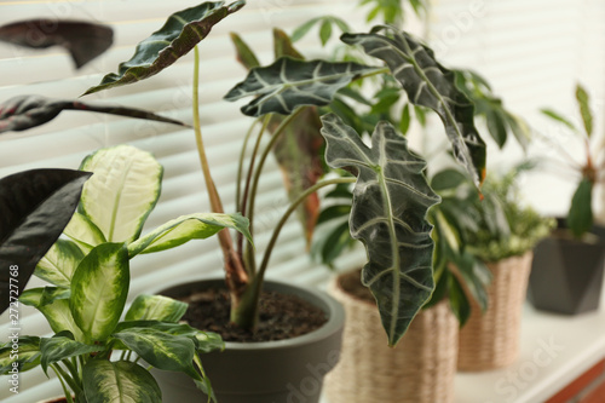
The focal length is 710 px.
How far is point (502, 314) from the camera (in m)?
1.37
